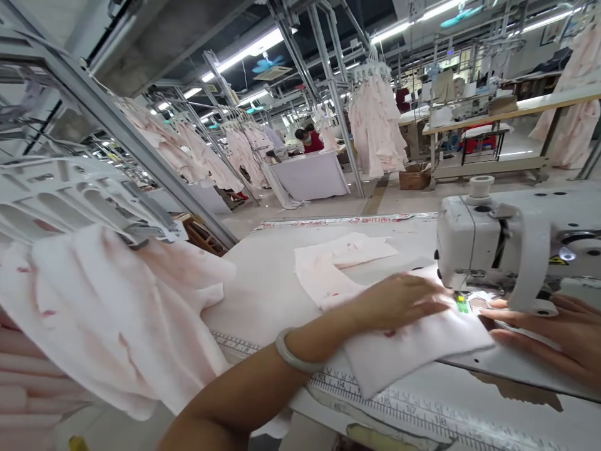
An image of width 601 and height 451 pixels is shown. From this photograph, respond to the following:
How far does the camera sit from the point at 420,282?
0.893ft

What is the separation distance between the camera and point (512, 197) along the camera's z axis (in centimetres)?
16.3

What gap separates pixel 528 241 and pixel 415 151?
12.020 feet

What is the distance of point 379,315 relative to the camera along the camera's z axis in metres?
0.251

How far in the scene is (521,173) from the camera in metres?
1.865

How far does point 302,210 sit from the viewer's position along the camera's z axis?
2.808 meters

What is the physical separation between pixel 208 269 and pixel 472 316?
406 millimetres

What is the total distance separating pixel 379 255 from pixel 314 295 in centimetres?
18.0

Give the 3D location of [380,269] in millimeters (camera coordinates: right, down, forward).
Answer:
(163, 119, 388)

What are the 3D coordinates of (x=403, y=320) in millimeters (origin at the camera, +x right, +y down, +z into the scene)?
(132, 159, 244)

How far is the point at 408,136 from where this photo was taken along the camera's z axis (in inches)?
110.96

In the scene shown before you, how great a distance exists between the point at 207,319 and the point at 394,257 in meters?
0.427

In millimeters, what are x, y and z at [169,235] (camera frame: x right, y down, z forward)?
(-154, 15, 239)

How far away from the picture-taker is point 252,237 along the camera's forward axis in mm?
691

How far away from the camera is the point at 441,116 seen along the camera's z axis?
1539 mm

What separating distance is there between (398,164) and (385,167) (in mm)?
147

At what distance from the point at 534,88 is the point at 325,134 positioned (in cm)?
514.4

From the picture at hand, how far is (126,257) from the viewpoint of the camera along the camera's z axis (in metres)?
0.247
